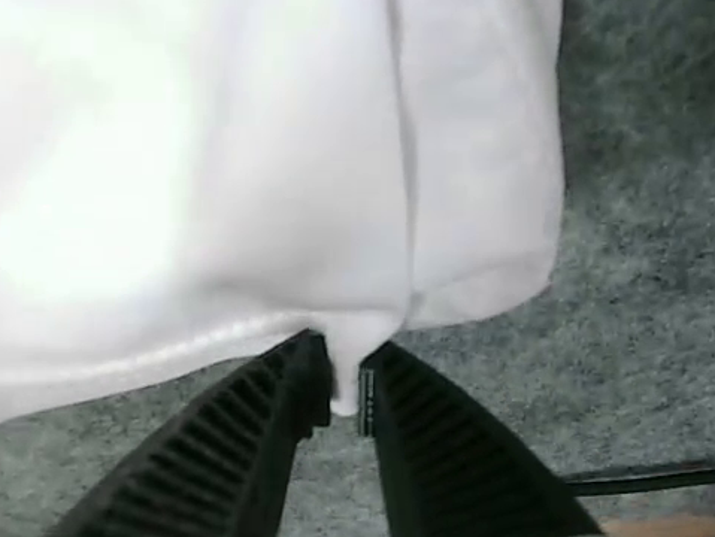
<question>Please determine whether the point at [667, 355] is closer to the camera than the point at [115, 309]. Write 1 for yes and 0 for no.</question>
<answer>0</answer>
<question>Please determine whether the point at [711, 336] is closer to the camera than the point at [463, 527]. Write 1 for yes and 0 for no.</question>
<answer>0</answer>
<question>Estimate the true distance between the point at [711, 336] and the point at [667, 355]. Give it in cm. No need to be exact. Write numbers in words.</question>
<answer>One centimetre</answer>
